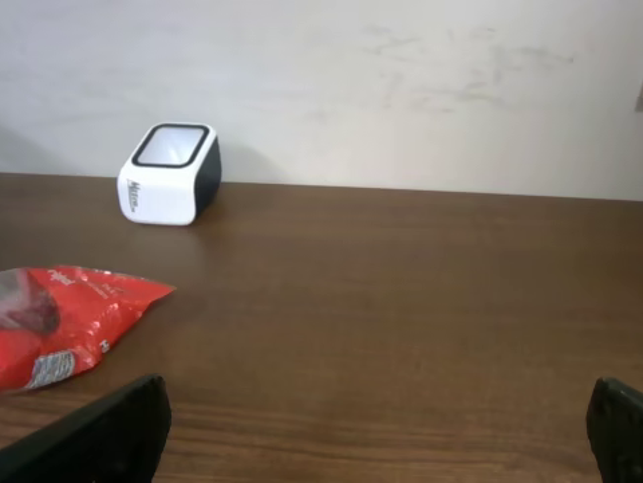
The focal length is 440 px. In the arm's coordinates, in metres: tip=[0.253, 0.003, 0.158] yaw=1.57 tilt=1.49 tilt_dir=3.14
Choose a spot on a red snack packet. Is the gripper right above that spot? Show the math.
Red snack packet: pixel (42, 319)
Spot straight below the gripper: below the picture
Offset right in the picture: about -0.238 m
Offset up in the picture: about 0.174 m
Picture right, in the arm's axes = (cos(yaw), sin(yaw)) = (cos(1.57), sin(1.57)) = (0.001, 1.000)
Picture up, in the arm's axes = (-sin(yaw), cos(yaw)) = (-1.000, 0.001)
Move = offset right * picture right + offset up * picture up = -0.238 * (0.001, 1.000) + 0.174 * (-1.000, 0.001) = (-0.174, -0.238) m
Goal = tip + move = (0.253, 0.003) + (-0.174, -0.238) = (0.079, -0.235) m
Distance to move = sqrt((-0.174)^2 + (-0.238)^2) = 0.295 m
Lined up (within 0.02 m)? 0.295 >= 0.02, so no
